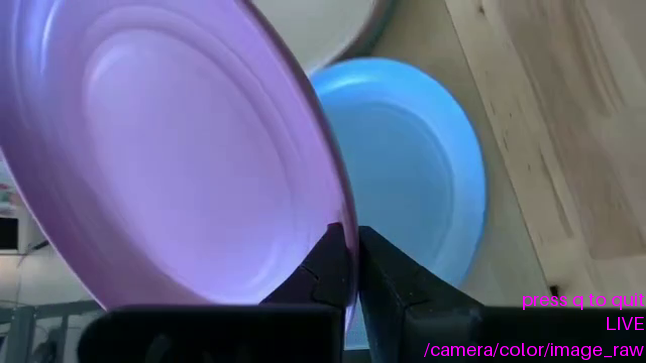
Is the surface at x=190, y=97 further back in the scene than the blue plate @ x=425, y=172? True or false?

false

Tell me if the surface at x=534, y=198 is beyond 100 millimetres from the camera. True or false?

true

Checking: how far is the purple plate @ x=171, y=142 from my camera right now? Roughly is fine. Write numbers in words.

one hundred forty-seven millimetres

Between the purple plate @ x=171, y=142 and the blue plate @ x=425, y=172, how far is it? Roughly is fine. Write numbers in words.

one hundred forty-seven millimetres

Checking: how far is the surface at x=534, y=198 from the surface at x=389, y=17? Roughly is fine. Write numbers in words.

two hundred fourteen millimetres

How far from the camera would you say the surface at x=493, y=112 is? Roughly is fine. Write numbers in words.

three hundred forty-four millimetres

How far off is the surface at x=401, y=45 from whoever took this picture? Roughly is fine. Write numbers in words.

two hundred fifty-three millimetres

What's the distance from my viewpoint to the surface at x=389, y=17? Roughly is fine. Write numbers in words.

two hundred sixty-six millimetres

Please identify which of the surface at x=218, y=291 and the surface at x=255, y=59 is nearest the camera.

the surface at x=255, y=59

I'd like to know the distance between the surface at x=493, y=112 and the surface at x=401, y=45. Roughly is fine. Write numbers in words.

one hundred fifty-two millimetres

